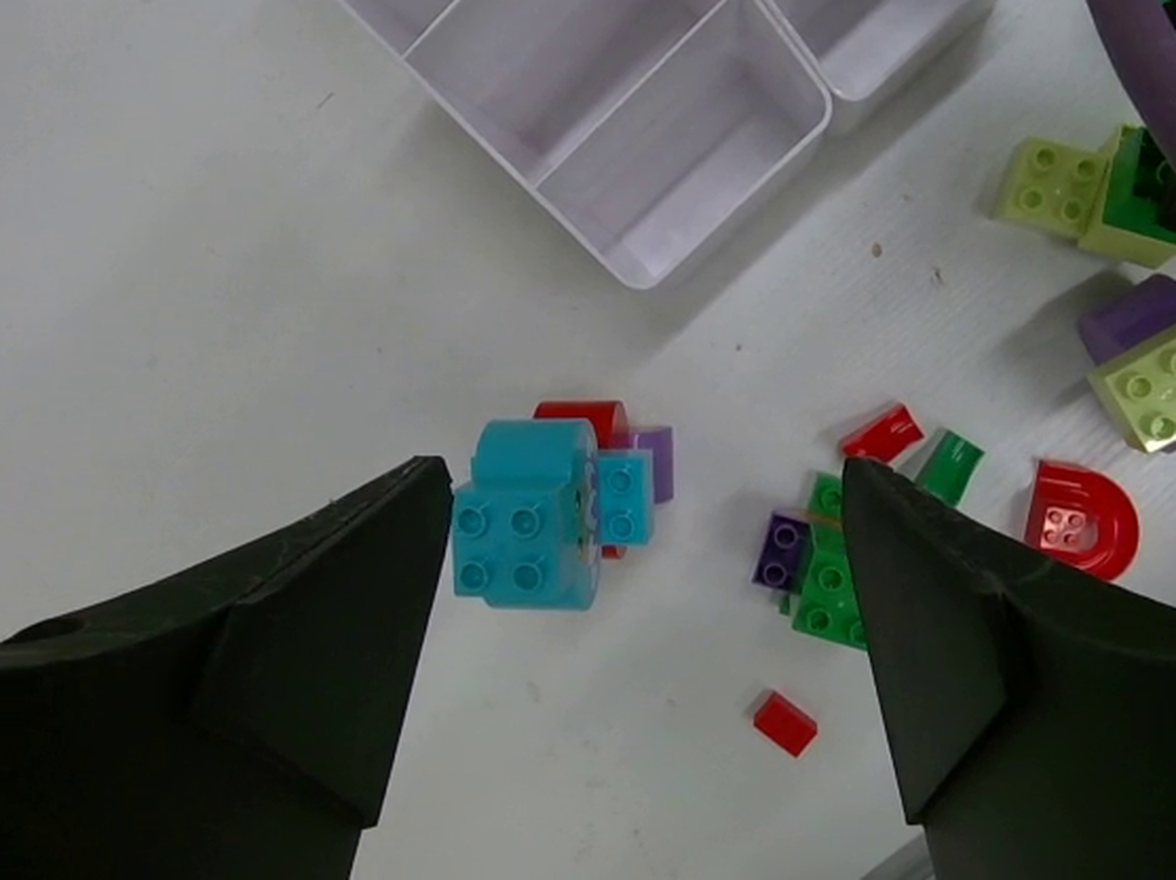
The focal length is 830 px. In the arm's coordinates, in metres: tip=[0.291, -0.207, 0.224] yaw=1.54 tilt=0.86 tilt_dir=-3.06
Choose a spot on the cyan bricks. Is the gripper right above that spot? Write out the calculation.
Cyan bricks: pixel (528, 520)
Going straight down, the gripper lands at: (723, 405)
Gap right in the picture ≈ -0.046 m
Gap up in the picture ≈ -0.025 m
Picture right, in the arm's axes = (cos(yaw), sin(yaw)) = (cos(1.54), sin(1.54)) = (0.031, 1.000)
Picture up, in the arm's axes = (-sin(yaw), cos(yaw)) = (-1.000, 0.031)
Move = gap right × picture right + gap up × picture up = -0.046 × (0.031, 1.000) + (-0.025) × (-1.000, 0.031) = (0.024, -0.047) m
New position = tip + move = (0.291, -0.207) + (0.024, -0.047) = (0.315, -0.254) m
Length of the move = √(0.024² + (-0.047)²) = 0.053 m
Lined up (within 0.02 m)? 0.053 ≥ 0.02, so no
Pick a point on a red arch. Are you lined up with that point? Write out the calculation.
Red arch: pixel (1082, 520)
Going straight down, the gripper lands at: (723, 405)
Gap right in the picture ≈ 0.145 m
Gap up in the picture ≈ -0.046 m
Picture right, in the arm's axes = (cos(yaw), sin(yaw)) = (cos(1.54), sin(1.54)) = (0.031, 1.000)
Picture up, in the arm's axes = (-sin(yaw), cos(yaw)) = (-1.000, 0.031)
Move = gap right × picture right + gap up × picture up = 0.145 × (0.031, 1.000) + (-0.046) × (-1.000, 0.031) = (0.050, 0.144) m
New position = tip + move = (0.291, -0.207) + (0.050, 0.144) = (0.341, -0.063) m
Length of the move = √(0.050² + 0.144²) = 0.152 m
Lined up (within 0.02 m)? 0.152 ≥ 0.02, so no
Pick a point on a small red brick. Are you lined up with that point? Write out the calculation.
Small red brick: pixel (786, 722)
Going straight down, the gripper lands at: (723, 405)
Gap right in the picture ≈ 0.027 m
Gap up in the picture ≈ -0.140 m
Picture right, in the arm's axes = (cos(yaw), sin(yaw)) = (cos(1.54), sin(1.54)) = (0.031, 1.000)
Picture up, in the arm's axes = (-sin(yaw), cos(yaw)) = (-1.000, 0.031)
Move = gap right × picture right + gap up × picture up = 0.027 × (0.031, 1.000) + (-0.140) × (-1.000, 0.031) = (0.141, 0.023) m
New position = tip + move = (0.291, -0.207) + (0.141, 0.023) = (0.432, -0.184) m
Length of the move = √(0.141² + 0.023²) = 0.143 m
Lined up (within 0.02 m)? 0.143 ≥ 0.02, so no
